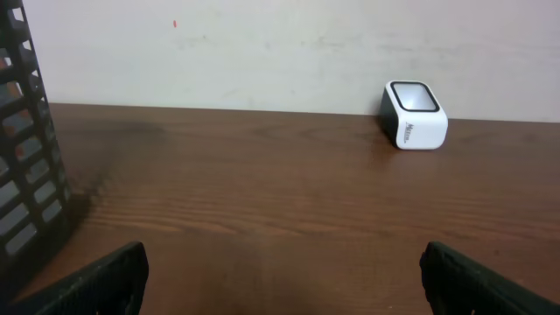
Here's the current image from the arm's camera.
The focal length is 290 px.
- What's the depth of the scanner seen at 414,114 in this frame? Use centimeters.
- 47.5 cm.
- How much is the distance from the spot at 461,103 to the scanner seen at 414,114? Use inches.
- 8.6 in.
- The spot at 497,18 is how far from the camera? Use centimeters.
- 52.3 cm.
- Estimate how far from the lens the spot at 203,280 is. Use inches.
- 10.7 in.
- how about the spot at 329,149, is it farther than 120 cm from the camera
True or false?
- False.
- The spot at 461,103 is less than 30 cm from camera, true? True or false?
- False.
